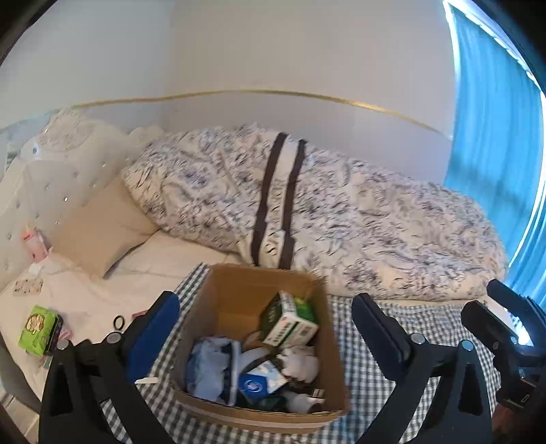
The distance between the lens and the surface at <161, 390> is 26.7 cm.
The z-distance from the camera to the surface at <268, 219> is 70.3 cm.
In camera coordinates, the surface at <286, 97> has a depth of 100.3 cm.
A string stretched from the surface at <161, 390> to the surface at <286, 97> would measure 132.2 cm.
The camera's distance to the surface at <345, 103> comes out to 94.0 cm.
